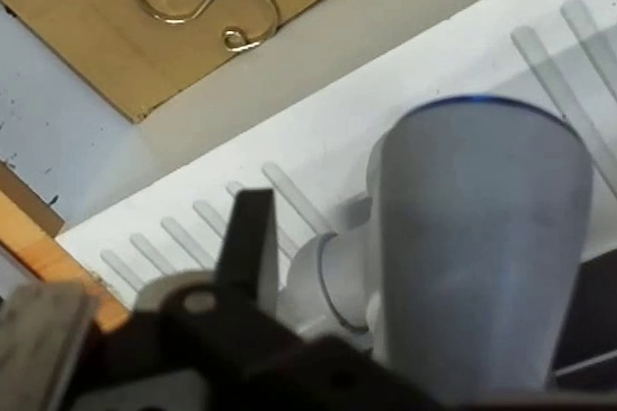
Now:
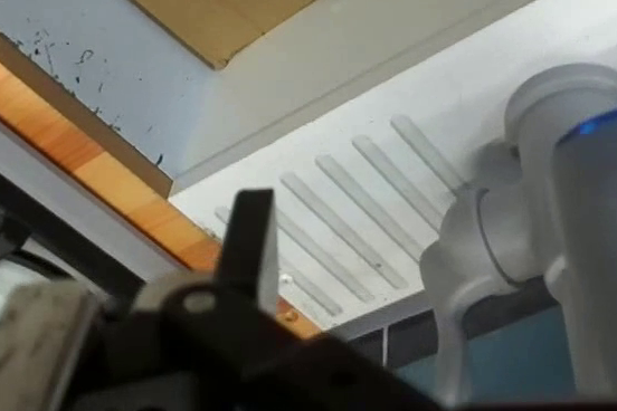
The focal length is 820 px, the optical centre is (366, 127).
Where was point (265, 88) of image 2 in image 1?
[165, 138]
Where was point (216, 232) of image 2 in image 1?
[103, 274]
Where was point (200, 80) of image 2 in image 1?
[115, 132]
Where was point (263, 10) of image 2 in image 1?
[179, 67]
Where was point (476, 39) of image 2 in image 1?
[335, 89]
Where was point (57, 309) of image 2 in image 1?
on the gripper
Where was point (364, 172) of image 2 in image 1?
hidden
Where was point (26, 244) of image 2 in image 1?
out of view
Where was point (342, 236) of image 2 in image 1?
hidden
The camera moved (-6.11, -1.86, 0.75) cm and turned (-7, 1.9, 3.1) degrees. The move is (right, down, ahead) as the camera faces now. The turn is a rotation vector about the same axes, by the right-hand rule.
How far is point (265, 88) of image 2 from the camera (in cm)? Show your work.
Same point in image 1: (165, 138)
Lens distortion: small
Without the rotation = (165, 138) rotated by (7, -1.9, -3.1) degrees = (133, 49)
Parallax in x = 133 - 265 = -132 px
Pixels from centre = 133 - 366 = -233 px
Depth = (focal length * move right - pixels from centre * move ahead) / parallax = (820 * (-6.11) - (-233) * 0.75) / (-132) = (-5010.2 - (-174.75)) / (-132) = -4835.45 / (-132) = 36.6 cm
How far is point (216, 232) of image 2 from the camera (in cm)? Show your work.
Same point in image 1: (103, 274)
Lens distortion: small
Without the rotation = (103, 274) rotated by (7, -1.9, -3.1) degrees = (83, 188)
Parallax in x = 83 - 216 = -133 px
Pixels from centre = 83 - 366 = -283 px
Depth = (focal length * move right - pixels from centre * move ahead) / parallax = (820 * (-6.11) - (-283) * 0.75) / (-133) = (-5010.2 - (-212.25)) / (-133) = -4797.95 / (-133) = 36.1 cm
